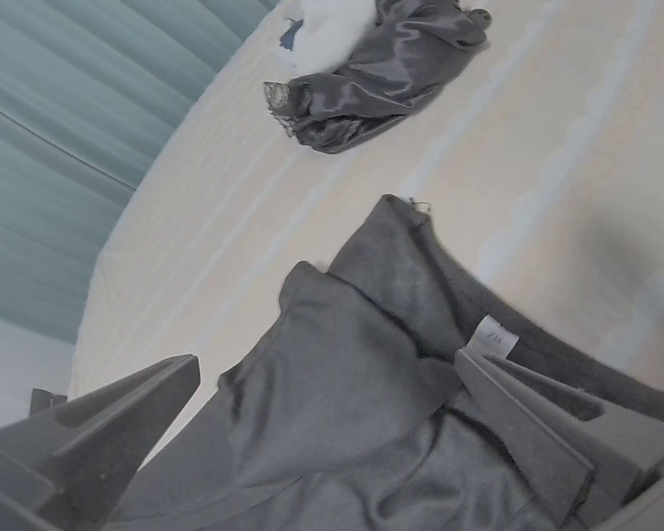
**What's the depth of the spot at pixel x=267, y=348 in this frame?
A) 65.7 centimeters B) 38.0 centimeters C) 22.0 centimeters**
C)

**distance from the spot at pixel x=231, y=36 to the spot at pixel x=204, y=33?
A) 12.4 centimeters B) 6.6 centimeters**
A)

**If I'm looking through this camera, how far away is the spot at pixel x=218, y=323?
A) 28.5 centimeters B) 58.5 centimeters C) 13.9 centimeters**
A)

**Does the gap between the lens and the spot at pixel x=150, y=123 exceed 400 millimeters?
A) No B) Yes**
B)

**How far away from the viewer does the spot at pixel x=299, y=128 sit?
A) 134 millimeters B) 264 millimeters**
B)

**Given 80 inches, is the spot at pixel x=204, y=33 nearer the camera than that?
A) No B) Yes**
B)

